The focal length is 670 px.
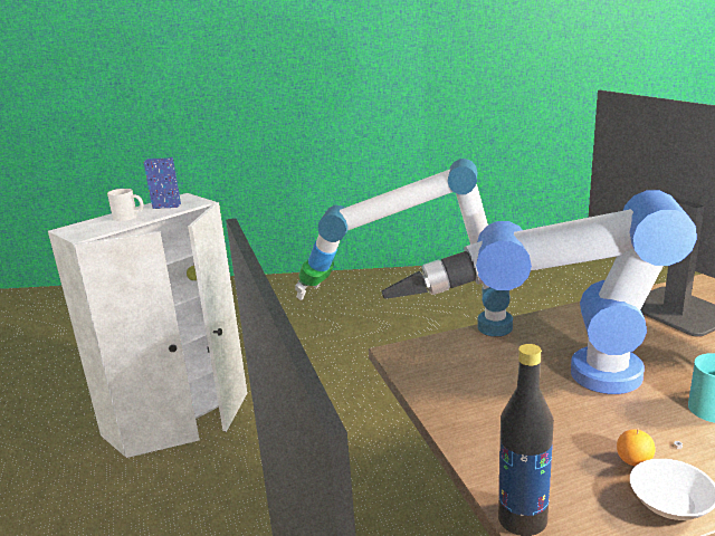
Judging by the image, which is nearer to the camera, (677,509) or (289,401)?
(289,401)

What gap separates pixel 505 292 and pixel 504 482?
1.981ft

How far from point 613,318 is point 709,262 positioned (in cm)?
41.4

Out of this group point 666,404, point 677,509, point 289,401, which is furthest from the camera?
point 666,404

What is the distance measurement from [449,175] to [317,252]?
0.34 metres

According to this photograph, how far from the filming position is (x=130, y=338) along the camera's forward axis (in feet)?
7.40

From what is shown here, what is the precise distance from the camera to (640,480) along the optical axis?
1.07 m

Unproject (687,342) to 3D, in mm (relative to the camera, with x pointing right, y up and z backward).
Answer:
(744, -167, -1483)

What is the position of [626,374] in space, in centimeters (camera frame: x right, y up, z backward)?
(53.6, -21.3, -132.0)

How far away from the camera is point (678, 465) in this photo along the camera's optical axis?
107.3cm

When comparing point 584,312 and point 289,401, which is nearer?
point 289,401

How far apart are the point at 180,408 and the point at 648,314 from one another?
5.226 ft

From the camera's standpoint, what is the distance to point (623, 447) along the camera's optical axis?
1.11 metres

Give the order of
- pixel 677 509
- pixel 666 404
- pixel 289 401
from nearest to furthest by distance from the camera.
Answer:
1. pixel 289 401
2. pixel 677 509
3. pixel 666 404

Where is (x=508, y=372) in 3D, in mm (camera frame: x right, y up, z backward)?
(322, -222, -1422)

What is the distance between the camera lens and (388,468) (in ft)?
7.40

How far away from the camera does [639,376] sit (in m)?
1.32

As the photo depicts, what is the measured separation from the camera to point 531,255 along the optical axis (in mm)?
1326

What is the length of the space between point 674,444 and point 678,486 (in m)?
0.11

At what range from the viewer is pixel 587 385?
133.8 cm

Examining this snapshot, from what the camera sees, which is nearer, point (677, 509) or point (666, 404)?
point (677, 509)

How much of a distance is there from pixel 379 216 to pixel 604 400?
1.968 ft

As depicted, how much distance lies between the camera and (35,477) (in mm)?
2353
